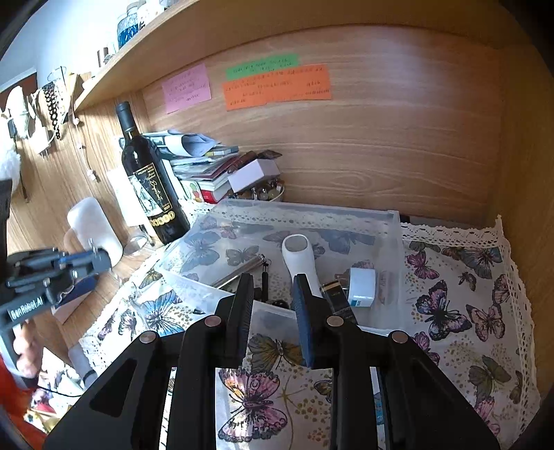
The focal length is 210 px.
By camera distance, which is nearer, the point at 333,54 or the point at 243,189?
the point at 333,54

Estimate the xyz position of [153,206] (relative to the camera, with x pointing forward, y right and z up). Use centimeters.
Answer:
(34.3, -21.3, 4.2)

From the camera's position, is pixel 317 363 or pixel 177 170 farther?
pixel 177 170

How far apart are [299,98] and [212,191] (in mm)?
229

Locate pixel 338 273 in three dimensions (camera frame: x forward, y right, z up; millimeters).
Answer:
(264, 87, -57)

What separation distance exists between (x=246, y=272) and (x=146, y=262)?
0.219 m

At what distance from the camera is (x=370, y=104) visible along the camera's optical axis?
272 mm

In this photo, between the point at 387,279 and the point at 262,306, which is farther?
the point at 387,279

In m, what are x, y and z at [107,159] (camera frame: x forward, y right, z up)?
(0.374, -0.388, 0.166)

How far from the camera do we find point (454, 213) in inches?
11.67

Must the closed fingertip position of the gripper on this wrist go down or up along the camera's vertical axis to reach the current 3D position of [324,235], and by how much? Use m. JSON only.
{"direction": "up", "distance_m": 0.027}

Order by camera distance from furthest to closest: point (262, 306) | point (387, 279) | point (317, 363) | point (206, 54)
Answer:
point (206, 54), point (387, 279), point (262, 306), point (317, 363)

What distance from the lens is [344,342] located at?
6.4 cm

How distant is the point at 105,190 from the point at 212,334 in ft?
1.650

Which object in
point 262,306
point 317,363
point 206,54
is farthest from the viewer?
point 206,54

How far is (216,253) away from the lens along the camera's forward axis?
337 mm

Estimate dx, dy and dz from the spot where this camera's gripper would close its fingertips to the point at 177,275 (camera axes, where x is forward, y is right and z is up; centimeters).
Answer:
(7.3, -9.7, -1.1)

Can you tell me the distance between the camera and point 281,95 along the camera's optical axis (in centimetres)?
32.1

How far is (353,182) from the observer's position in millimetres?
366

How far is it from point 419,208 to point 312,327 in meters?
0.375

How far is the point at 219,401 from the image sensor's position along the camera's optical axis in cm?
15.4

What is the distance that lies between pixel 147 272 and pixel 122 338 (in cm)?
13.5

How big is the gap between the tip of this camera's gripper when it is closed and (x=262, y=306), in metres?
0.043

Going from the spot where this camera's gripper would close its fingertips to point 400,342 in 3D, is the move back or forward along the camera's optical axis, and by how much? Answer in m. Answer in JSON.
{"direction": "back", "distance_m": 0.069}

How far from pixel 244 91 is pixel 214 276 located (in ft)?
1.089

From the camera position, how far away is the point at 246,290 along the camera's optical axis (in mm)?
99

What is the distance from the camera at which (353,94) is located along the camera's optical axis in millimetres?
274
